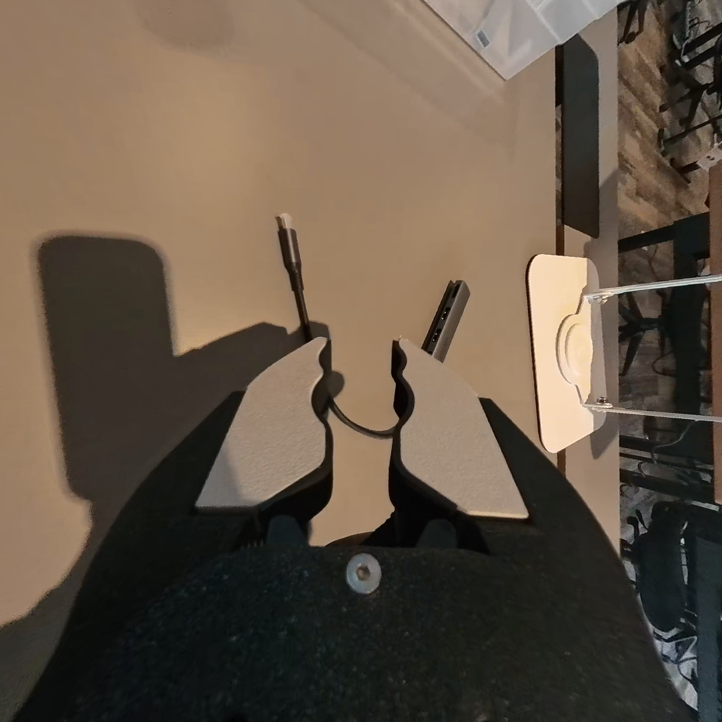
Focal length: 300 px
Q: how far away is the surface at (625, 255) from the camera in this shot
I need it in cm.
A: 240.1 centimeters.
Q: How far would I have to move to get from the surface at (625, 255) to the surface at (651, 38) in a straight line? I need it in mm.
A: 2144 millimeters.
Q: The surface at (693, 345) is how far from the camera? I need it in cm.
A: 117.1 centimeters.
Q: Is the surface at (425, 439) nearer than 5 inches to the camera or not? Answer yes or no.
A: Yes.
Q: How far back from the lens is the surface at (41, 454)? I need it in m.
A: 0.134 meters.
